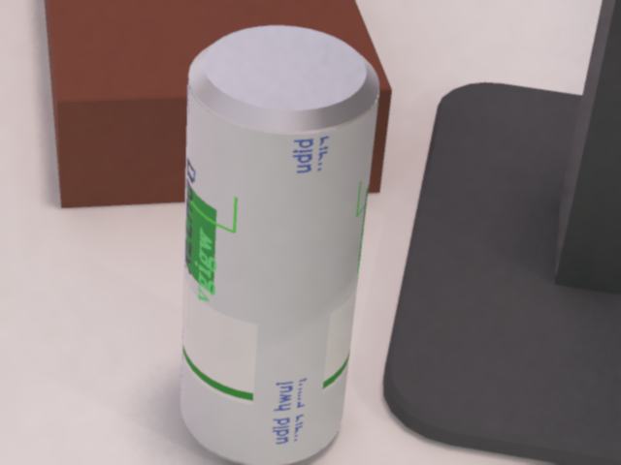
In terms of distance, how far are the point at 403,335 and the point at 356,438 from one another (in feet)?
0.147

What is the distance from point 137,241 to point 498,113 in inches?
6.66

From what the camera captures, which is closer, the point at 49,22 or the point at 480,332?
the point at 480,332

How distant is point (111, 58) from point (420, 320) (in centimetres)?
15.8

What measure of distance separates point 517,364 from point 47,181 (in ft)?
0.665

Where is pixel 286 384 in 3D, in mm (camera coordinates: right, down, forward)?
(-7, 46, 455)

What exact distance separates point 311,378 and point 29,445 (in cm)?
9.6

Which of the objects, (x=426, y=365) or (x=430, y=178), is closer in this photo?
(x=426, y=365)

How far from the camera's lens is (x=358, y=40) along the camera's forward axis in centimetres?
60.1

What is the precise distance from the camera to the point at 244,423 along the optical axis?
0.465 m

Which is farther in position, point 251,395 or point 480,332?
point 480,332

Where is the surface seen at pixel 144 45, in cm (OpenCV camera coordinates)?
(-6.4, -7.3, 58.7)

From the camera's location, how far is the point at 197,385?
468 millimetres

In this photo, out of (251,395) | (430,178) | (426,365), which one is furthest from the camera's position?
(430,178)

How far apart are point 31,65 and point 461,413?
276mm

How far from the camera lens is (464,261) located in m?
0.557

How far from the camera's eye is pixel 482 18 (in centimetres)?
72.5

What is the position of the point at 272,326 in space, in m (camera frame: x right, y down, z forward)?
(-0.011, 0.027, 0.440)

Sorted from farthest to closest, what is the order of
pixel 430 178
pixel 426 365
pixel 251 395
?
pixel 430 178, pixel 426 365, pixel 251 395

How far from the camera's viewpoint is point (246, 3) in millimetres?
619

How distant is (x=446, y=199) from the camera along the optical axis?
587 millimetres

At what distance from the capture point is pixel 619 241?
0.533 metres

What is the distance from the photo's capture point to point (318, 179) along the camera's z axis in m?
0.411
